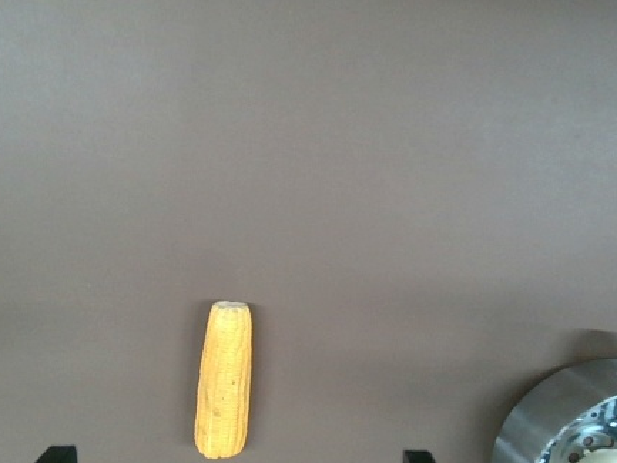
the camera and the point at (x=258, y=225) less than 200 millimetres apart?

No

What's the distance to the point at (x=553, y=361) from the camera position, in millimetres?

Around 579 millimetres.

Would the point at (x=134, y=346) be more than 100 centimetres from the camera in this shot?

No

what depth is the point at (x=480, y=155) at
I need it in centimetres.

54.4 centimetres, roughly.

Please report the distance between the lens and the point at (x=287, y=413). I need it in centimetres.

The depth is 56.1 centimetres.

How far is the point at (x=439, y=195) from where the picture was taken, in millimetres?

That's 545 millimetres.

